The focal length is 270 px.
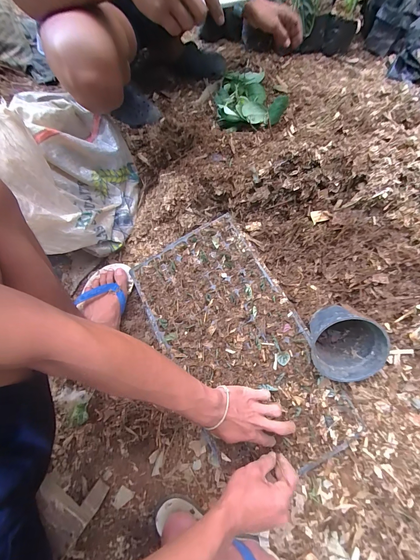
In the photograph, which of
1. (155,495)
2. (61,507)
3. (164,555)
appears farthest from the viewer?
(155,495)

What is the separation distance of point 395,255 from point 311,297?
0.556 feet

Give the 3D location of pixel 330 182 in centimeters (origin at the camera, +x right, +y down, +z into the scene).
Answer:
(24.7, -20.0, 54.6)

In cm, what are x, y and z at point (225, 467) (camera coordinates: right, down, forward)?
(2.8, 34.8, 49.2)

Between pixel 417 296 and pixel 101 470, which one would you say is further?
pixel 101 470

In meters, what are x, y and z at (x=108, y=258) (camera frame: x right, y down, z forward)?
(-0.266, -0.056, 0.694)

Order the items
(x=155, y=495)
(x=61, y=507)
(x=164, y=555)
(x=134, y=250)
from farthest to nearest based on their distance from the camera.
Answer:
(x=134, y=250) > (x=155, y=495) > (x=61, y=507) > (x=164, y=555)

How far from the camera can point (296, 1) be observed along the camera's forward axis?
0.819m

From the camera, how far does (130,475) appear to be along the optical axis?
555 millimetres

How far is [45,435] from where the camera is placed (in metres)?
0.410

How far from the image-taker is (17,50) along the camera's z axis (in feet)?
2.961

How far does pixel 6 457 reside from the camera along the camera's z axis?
1.162 feet

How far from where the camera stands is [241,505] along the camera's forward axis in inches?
14.87

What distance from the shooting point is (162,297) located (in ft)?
1.967

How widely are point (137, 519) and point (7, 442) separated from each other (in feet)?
1.080

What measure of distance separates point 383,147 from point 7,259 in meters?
0.636

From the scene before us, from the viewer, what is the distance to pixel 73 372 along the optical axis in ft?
0.965

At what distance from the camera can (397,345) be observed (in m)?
0.508

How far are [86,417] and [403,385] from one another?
2.100ft

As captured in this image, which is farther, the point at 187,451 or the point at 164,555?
the point at 187,451

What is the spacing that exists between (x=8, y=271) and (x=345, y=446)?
603 millimetres

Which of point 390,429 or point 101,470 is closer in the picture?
point 390,429

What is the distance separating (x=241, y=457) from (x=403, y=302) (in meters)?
0.420
